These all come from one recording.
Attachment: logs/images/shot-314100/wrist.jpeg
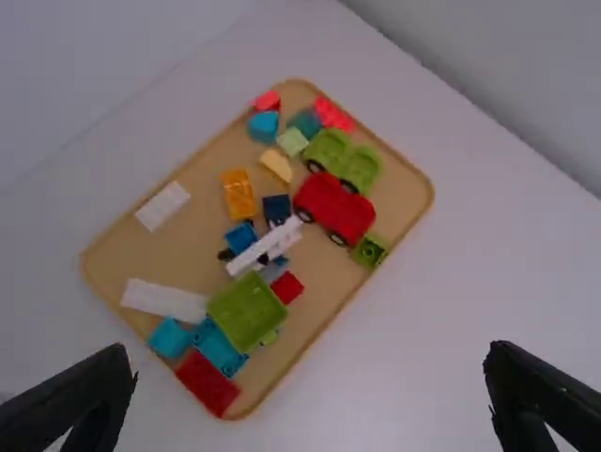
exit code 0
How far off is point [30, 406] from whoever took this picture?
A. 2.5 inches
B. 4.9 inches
A
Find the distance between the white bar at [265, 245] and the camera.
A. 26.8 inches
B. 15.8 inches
B
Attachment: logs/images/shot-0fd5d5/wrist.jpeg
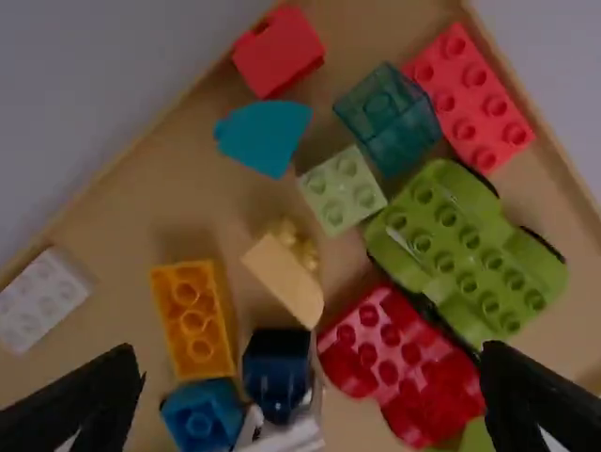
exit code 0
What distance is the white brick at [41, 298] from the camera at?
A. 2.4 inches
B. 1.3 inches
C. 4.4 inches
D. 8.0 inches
D
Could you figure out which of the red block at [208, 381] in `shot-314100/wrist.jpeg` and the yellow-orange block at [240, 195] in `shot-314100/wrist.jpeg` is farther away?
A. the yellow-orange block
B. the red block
A
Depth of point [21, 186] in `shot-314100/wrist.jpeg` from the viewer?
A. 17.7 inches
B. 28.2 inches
A
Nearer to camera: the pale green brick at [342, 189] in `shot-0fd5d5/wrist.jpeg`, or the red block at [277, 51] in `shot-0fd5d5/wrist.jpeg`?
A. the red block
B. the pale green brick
A
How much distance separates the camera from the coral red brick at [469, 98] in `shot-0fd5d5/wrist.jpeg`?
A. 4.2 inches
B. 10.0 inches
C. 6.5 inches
C
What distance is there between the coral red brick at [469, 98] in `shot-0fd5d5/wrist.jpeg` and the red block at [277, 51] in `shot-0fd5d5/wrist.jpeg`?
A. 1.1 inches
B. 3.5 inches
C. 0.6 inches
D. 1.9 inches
B
